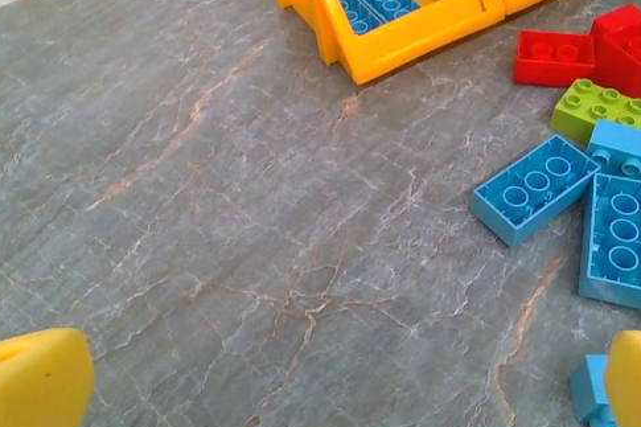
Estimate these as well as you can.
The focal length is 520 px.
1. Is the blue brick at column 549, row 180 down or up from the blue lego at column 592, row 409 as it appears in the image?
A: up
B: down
A
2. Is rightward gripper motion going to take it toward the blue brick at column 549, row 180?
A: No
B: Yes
B
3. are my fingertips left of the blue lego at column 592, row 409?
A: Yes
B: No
A
